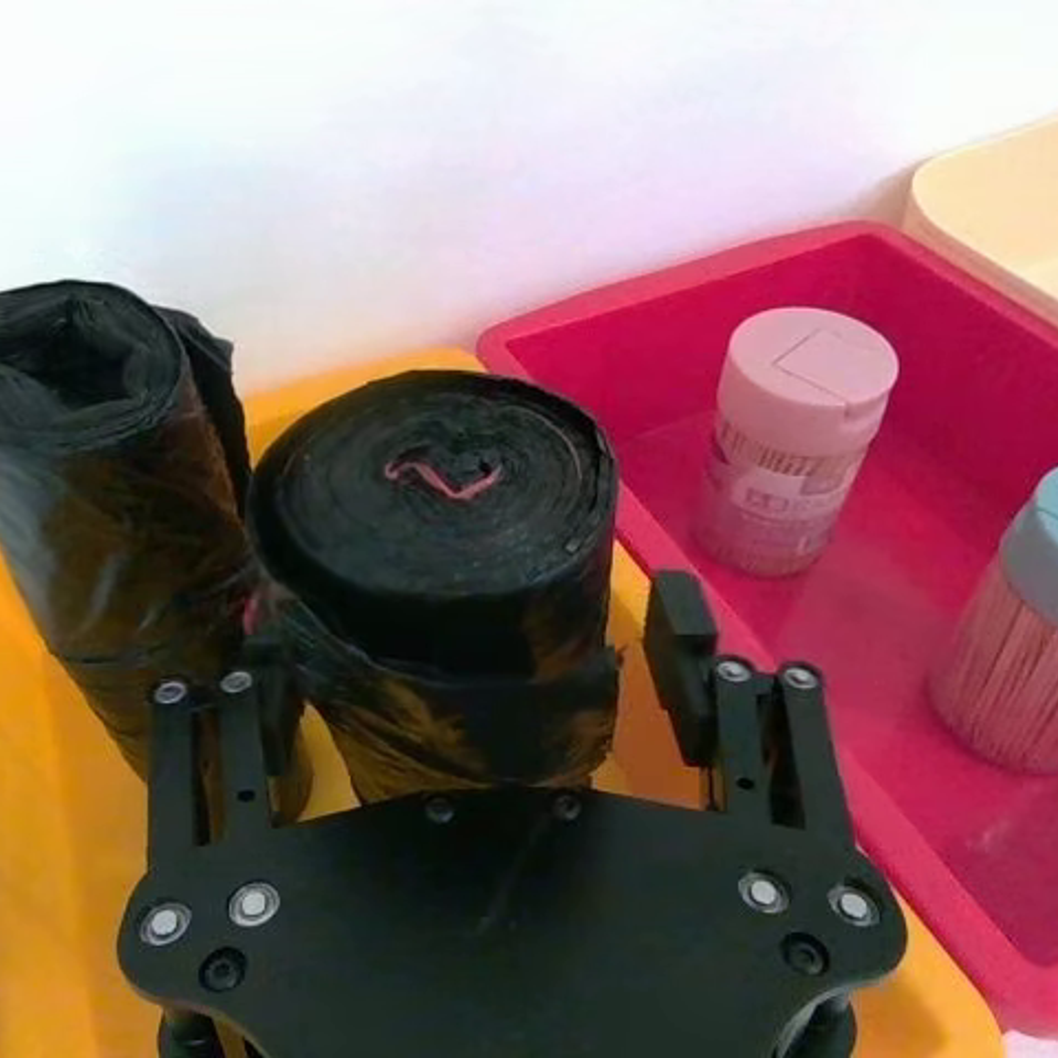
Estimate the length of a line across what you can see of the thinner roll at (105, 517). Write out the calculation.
Real size ~ 4.9 cm
Edge pixels: (6, 567), (245, 448)
Size in the image = sqrt((245 - 6)**2 + (567 - 448)**2) = 267 px
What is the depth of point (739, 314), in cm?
35.0
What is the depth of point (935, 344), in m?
0.338
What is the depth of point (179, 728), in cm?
14.1
